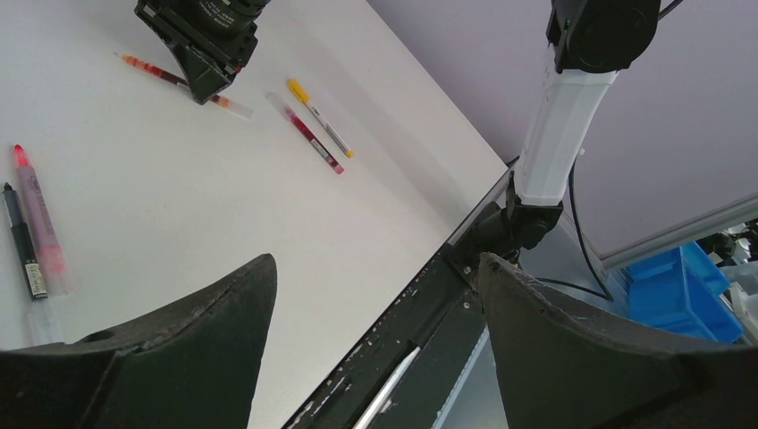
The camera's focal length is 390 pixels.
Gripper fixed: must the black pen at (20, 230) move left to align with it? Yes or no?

No

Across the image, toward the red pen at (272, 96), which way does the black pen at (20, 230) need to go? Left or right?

Right

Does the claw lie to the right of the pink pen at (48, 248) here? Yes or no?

Yes

